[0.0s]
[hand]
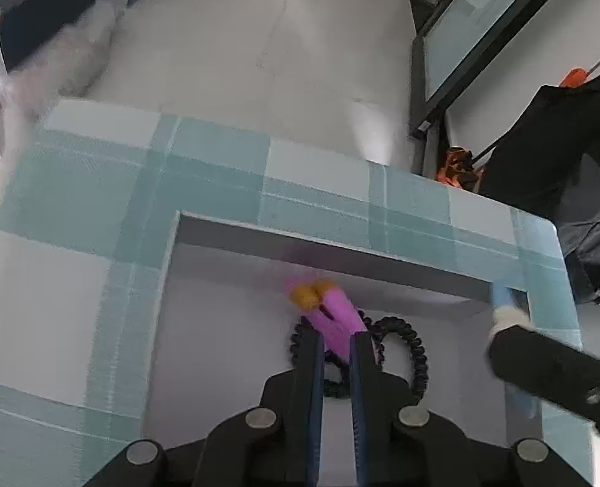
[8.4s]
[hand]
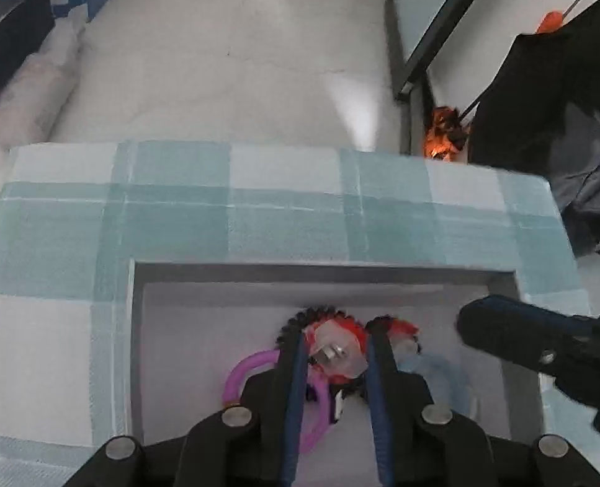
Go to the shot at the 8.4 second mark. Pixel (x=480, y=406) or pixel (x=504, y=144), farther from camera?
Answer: Comparing pixel (x=480, y=406) with pixel (x=504, y=144), the object at greater depth is pixel (x=504, y=144).
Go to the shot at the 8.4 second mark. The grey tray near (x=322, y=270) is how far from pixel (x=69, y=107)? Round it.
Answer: The Euclidean distance from pixel (x=69, y=107) to the grey tray near (x=322, y=270) measures 83 centimetres.
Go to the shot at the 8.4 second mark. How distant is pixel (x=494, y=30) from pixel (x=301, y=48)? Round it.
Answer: The direct distance between pixel (x=301, y=48) and pixel (x=494, y=30) works out to 53 centimetres.
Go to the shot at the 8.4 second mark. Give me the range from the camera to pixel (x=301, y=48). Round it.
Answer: From where the picture was taken, pixel (x=301, y=48) is about 98 centimetres away.
